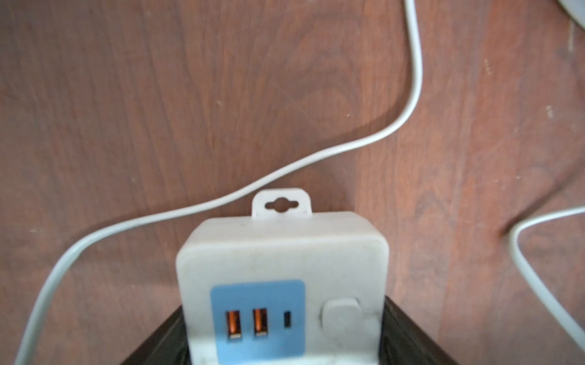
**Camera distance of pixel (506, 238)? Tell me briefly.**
About 11.4cm.

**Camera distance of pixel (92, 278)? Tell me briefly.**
About 9.7cm.

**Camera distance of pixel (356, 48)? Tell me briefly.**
About 8.6cm.

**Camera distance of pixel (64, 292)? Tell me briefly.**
About 9.7cm.

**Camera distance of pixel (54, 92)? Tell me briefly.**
About 7.9cm.

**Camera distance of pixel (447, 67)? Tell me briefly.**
About 9.1cm.

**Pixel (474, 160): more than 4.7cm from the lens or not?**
yes

